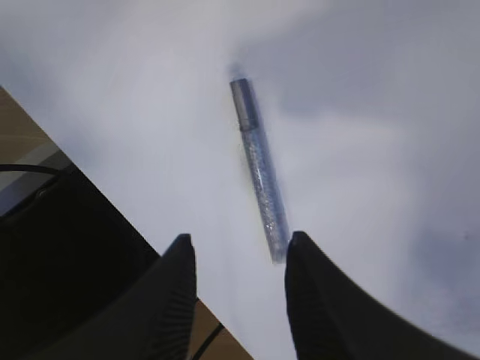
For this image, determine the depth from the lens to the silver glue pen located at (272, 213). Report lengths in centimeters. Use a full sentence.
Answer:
The estimated depth of the silver glue pen located at (272, 213) from the camera is 25.2cm.
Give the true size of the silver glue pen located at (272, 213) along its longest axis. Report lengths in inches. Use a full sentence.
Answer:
Based on the photo, the length of the silver glue pen located at (272, 213) is estimated at 5.1in.
